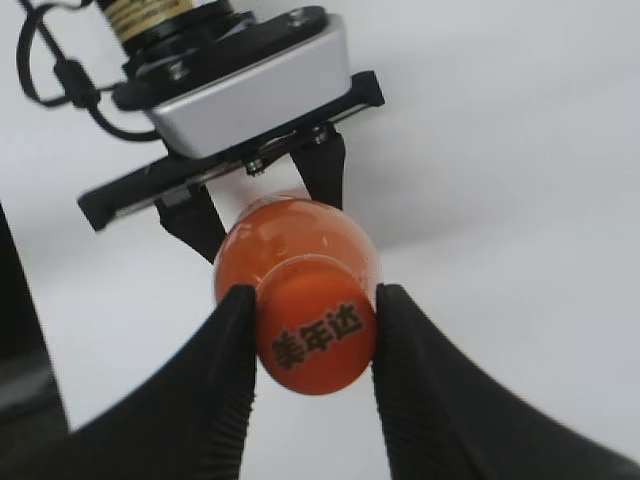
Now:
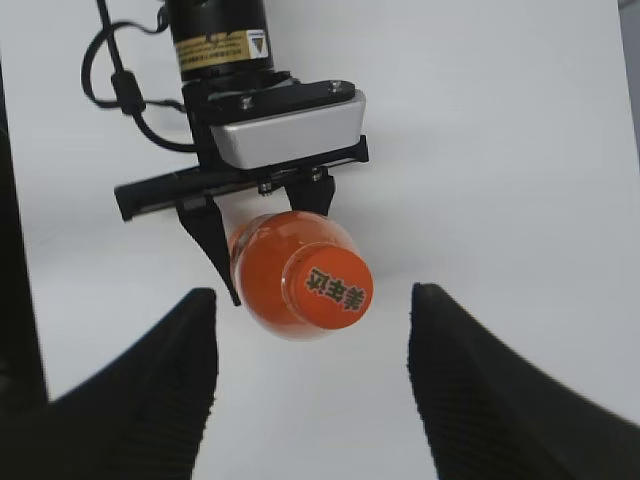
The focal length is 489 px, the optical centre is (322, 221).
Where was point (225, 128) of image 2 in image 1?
[156, 111]
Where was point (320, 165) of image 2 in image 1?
[322, 122]
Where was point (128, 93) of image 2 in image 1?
[76, 84]
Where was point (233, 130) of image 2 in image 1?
[166, 112]
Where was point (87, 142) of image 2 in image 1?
[67, 146]
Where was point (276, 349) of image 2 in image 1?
hidden
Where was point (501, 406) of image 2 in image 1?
on the gripper
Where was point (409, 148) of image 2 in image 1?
[439, 74]
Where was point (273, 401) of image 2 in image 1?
hidden
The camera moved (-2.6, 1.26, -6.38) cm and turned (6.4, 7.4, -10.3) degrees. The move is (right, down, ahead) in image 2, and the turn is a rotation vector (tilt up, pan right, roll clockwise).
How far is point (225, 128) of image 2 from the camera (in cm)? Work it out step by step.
In image 1: (156, 111)
Lens distortion: small
Without the rotation = (156, 111) rotated by (-6.4, -7.4, 10.3) degrees = (106, 129)
Parallax in x = 106 - 225 = -119 px
Pixels from centre = 106 - 322 = -216 px
Depth = (focal length * move right - pixels from centre * move ahead) / parallax = (489 * (-2.6) - (-216) * (-6.38)) / (-119) = (-1271.4 - 1378.08) / (-119) = -2649.48 / (-119) = 22.3 cm
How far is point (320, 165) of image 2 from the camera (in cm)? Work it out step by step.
In image 1: (322, 122)
Lens distortion: small
Without the rotation = (322, 122) rotated by (-6.4, -7.4, 10.3) degrees = (272, 173)
Parallax in x = 272 - 320 = -48 px
Pixels from centre = 272 - 322 = -50 px
Depth = (focal length * move right - pixels from centre * move ahead) / parallax = (489 * (-2.6) - (-50) * (-6.38)) / (-48) = (-1271.4 - 319) / (-48) = -1590.4 / (-48) = 33.1 cm
